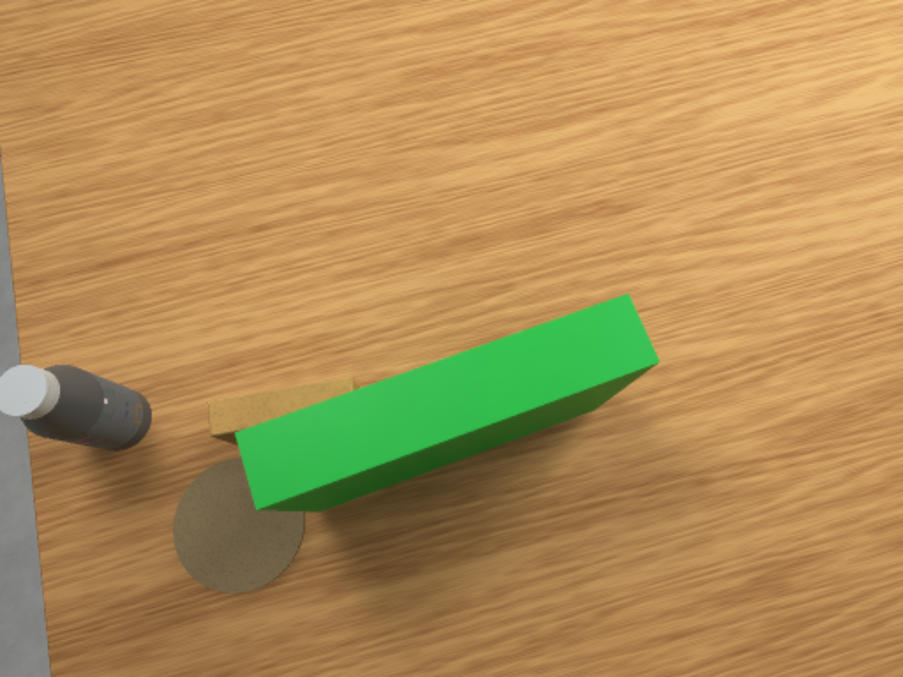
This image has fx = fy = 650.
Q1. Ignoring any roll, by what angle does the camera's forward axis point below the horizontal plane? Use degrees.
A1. approx. 75 deg

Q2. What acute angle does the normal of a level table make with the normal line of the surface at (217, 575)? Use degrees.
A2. approx. 0 deg

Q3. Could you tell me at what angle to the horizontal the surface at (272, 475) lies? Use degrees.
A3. approx. 0 deg

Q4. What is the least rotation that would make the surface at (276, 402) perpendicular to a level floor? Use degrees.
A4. approx. 90 deg

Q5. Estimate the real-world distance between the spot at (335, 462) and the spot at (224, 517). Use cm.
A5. approx. 18.9 cm

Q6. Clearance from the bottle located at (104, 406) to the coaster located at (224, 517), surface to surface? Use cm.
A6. approx. 5.2 cm

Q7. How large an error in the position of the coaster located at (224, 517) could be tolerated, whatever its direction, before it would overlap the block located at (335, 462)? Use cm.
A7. approx. 0.9 cm

